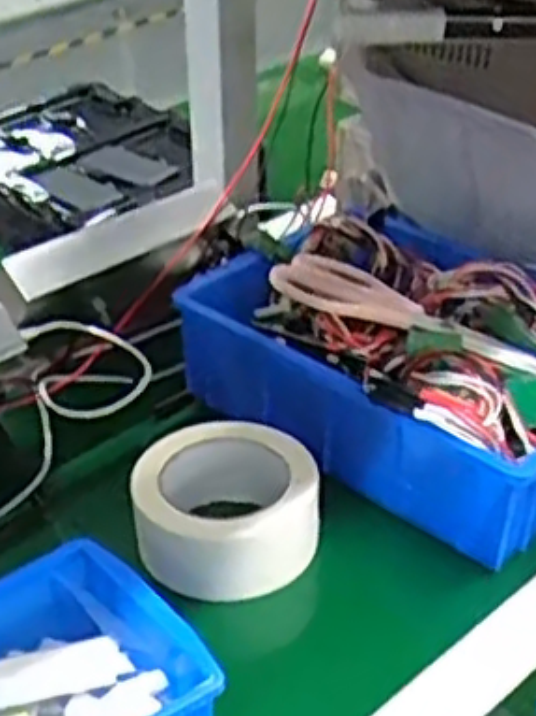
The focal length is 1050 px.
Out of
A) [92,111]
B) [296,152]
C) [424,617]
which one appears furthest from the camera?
[92,111]

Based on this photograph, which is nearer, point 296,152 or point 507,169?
point 507,169

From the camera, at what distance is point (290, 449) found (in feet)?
2.123

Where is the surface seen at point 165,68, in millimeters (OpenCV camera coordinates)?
(-98, -267, 1030)

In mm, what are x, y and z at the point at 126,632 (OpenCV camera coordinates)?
(-74, 143, 533)

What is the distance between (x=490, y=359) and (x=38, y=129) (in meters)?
0.596

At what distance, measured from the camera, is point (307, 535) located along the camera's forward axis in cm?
62.1

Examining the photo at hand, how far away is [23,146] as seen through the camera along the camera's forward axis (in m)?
1.047

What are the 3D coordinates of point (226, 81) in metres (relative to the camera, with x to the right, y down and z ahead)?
(-0.033, -0.208, 0.845)

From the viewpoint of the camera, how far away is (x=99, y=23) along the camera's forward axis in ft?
3.403

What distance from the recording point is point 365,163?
2.977 feet

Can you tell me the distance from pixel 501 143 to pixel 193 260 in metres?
0.283

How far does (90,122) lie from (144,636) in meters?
0.711

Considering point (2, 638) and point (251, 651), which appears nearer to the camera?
point (2, 638)

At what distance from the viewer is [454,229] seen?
0.839 meters

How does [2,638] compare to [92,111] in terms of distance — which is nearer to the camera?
[2,638]

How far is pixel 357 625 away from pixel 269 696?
0.072m

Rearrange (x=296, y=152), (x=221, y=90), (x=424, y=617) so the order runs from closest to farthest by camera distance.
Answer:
1. (x=424, y=617)
2. (x=221, y=90)
3. (x=296, y=152)

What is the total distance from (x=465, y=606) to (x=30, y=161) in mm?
617

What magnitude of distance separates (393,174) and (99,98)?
0.371m

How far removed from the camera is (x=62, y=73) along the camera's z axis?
43.28 inches

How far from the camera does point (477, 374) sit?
0.647 m

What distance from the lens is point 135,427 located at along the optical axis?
762 mm
